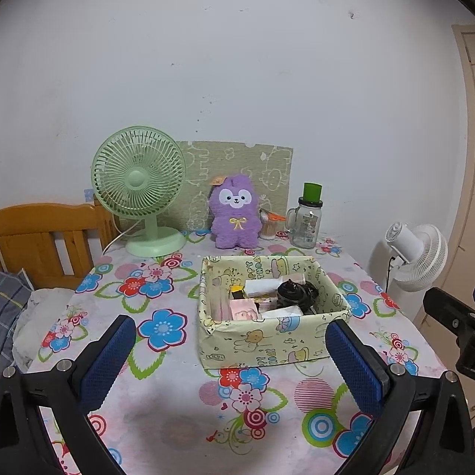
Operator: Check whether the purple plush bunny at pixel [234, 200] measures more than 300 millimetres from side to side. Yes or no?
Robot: No
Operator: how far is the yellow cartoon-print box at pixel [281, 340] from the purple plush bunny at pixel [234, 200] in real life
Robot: Approximately 43.9 centimetres
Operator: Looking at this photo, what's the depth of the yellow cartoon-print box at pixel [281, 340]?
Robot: Approximately 26.1 centimetres
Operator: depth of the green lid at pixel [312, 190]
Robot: Approximately 58.4 centimetres
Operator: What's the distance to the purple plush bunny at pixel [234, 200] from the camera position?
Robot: Approximately 61.9 centimetres
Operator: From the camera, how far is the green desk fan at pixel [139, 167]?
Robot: Approximately 42.4 centimetres
